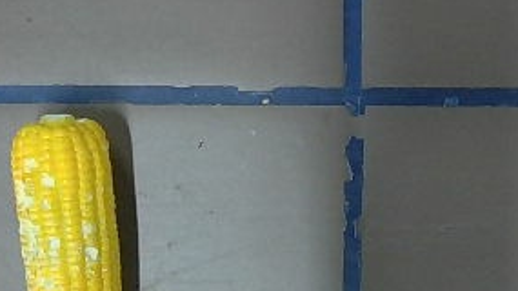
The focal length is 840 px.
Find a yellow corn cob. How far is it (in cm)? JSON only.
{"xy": [64, 188], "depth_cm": 43.7}
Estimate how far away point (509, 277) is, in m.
0.479
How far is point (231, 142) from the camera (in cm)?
46.7
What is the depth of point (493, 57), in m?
0.457
